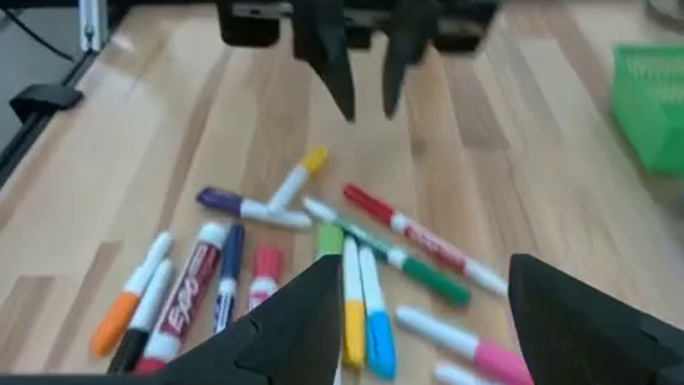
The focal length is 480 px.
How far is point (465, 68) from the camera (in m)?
0.48
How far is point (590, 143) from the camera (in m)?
0.40
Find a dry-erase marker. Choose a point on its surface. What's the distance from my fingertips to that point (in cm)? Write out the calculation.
Where the fingertips would meet: pixel (427, 270), depth ≈ 10.9 cm
Dry-erase marker: pixel (121, 310), depth ≈ 27.7 cm
Ahead = object depth - fingertip depth = 27.7 - 10.9 = 16.8 cm
Right of the fingertips ≈ -16.2 cm
Down from the fingertips ≈ 5.3 cm
Distance = sqrt(ahead^2 + right^2 + down^2) = sqrt(16.8^2 + (-16.2)^2 + 5.3^2) = 23.9 cm
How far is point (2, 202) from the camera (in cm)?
35.3
